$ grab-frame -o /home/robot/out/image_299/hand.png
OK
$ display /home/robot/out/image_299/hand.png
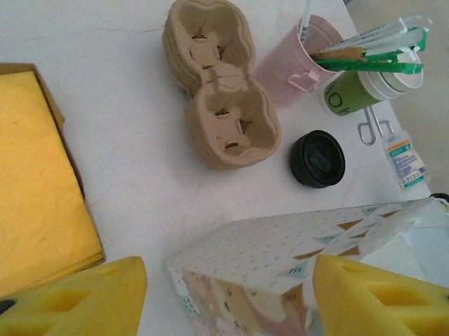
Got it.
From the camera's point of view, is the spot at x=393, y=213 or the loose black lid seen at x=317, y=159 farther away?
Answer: the loose black lid seen at x=317, y=159
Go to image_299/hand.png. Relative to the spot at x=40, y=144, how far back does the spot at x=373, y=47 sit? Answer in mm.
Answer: 54 millimetres
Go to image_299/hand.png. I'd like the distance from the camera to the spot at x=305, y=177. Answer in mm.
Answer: 418 millimetres
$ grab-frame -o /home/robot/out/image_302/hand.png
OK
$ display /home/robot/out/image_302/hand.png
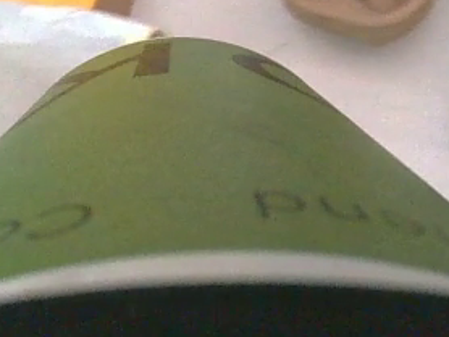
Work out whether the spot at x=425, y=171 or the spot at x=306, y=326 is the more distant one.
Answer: the spot at x=425, y=171
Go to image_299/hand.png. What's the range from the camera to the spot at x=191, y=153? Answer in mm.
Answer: 378 millimetres
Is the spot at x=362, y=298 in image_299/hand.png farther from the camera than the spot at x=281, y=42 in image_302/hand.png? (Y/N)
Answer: N
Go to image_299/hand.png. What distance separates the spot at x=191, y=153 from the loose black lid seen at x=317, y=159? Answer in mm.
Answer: 205 millimetres
